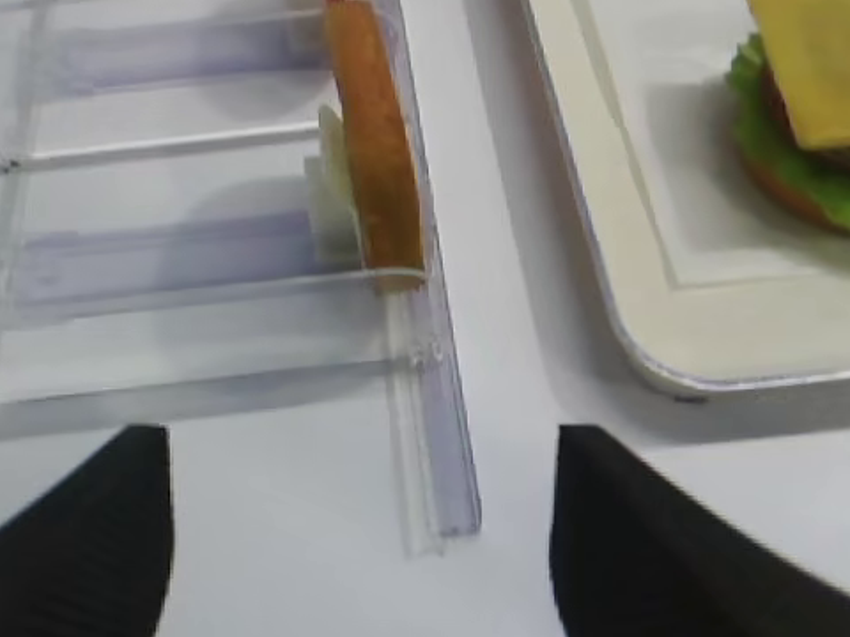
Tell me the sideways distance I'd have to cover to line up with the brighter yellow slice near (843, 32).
Right 17.7 centimeters.
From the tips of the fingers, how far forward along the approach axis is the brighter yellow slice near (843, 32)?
22.6 centimeters.
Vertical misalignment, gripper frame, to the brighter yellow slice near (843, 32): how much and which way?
Up 4.0 centimeters.
